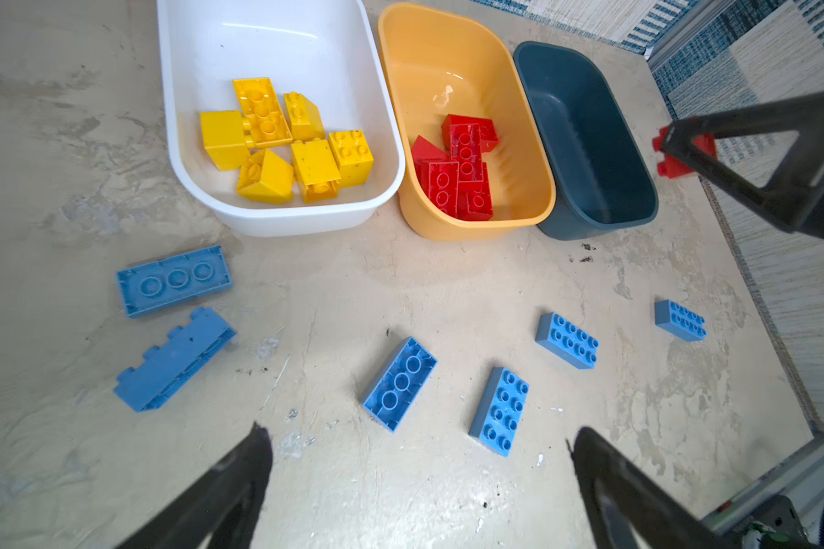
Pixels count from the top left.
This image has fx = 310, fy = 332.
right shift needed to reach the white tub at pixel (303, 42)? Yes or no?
no
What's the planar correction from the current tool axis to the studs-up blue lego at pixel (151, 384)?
164 mm left, then 53 mm down
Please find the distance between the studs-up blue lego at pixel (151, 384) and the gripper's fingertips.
187 mm
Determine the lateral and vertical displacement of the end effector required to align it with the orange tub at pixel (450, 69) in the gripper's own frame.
31 mm right, then 122 mm up
